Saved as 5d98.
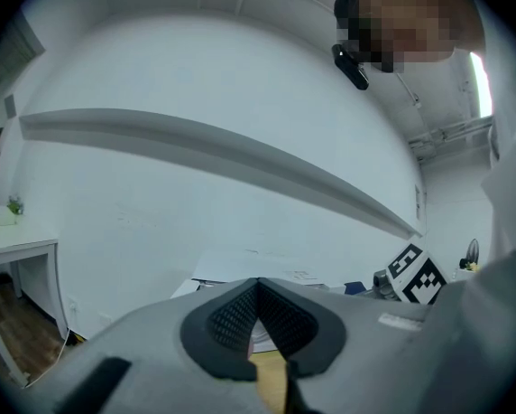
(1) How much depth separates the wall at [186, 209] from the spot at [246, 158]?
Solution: About 12.8 centimetres.
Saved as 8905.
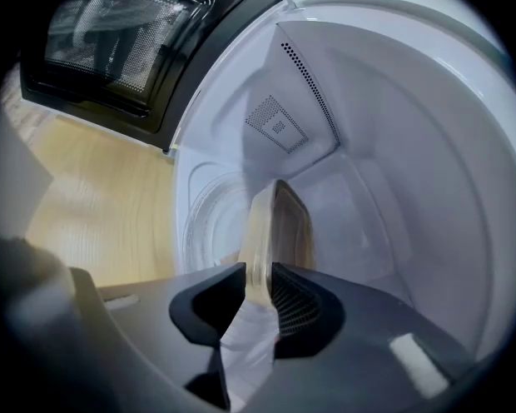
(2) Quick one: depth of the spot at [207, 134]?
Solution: About 15.5 centimetres.
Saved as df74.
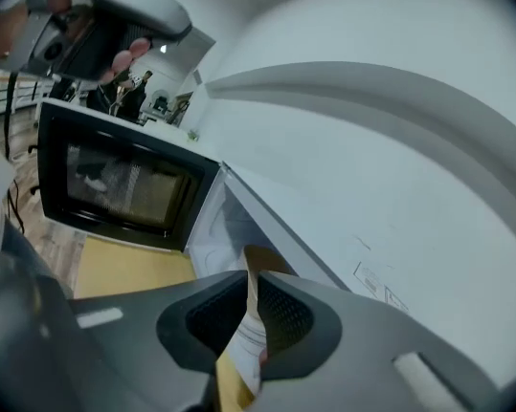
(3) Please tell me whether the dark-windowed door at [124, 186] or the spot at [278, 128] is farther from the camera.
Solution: The spot at [278, 128].
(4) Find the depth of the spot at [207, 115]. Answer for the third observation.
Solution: About 162.2 centimetres.
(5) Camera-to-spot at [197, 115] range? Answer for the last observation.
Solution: About 180.9 centimetres.
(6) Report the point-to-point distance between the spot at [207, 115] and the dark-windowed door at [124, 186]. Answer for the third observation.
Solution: About 186.0 centimetres.
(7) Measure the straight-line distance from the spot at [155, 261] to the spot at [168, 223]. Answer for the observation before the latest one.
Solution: About 5.2 centimetres.
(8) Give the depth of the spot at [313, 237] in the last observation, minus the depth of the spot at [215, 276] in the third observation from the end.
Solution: -12.7 centimetres.
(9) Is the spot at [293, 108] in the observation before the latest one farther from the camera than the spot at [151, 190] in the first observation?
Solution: No.
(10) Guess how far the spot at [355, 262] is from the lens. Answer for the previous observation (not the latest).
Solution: About 22.1 centimetres.
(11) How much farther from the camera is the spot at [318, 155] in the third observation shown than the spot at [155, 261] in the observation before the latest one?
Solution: 42.8 centimetres.
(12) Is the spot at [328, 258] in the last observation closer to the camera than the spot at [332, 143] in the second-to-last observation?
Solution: Yes.
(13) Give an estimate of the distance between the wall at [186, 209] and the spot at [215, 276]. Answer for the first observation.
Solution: About 43.5 centimetres.
